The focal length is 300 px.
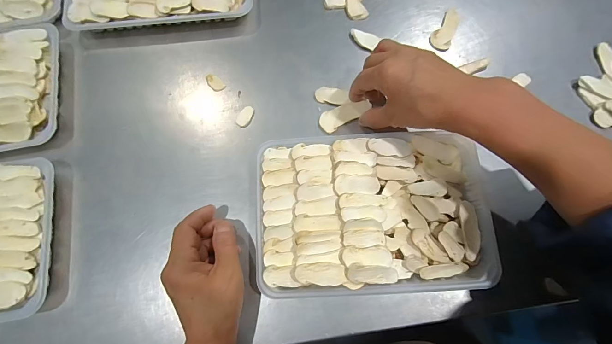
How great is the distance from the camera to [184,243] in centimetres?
26.9

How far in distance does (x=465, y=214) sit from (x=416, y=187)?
0.054 m

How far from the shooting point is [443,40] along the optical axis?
0.382 m

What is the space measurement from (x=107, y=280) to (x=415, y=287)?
316 mm

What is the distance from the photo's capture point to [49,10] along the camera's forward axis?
1.268 ft

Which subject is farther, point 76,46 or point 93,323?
point 76,46

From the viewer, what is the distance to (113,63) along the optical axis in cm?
39.9

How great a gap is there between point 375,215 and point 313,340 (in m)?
0.142

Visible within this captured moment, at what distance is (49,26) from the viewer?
1.227 feet

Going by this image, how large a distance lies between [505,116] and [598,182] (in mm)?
75

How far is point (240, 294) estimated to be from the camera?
272 millimetres

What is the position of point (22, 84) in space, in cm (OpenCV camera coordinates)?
(-32.4, -10.0, 34.3)

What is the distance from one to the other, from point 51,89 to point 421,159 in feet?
1.436

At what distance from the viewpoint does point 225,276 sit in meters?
0.267

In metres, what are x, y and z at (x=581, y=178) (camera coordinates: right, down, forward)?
(0.197, 0.005, 0.219)

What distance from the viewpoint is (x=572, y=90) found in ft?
1.192

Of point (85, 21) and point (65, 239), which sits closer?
point (65, 239)

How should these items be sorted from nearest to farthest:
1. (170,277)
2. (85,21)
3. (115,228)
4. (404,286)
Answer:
(170,277), (404,286), (115,228), (85,21)

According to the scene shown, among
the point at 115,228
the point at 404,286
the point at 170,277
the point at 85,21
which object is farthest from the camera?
the point at 85,21

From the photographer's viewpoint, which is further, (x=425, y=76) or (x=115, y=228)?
(x=115, y=228)

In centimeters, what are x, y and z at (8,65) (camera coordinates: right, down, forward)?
(-33.9, -12.2, 34.4)

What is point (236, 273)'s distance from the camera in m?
0.274

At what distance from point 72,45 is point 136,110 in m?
0.119
